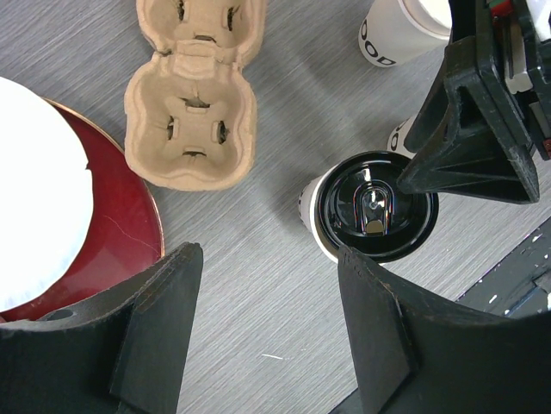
Please find the distance between the black lid and the gripper's fingertips.
Something like 5.7 inches.

Along the approach axis only, how far from the fingertips to the red plate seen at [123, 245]?
It's 4.3 inches.

Side of the red plate with respect to the end effector: left or right?
It's left for the red plate.

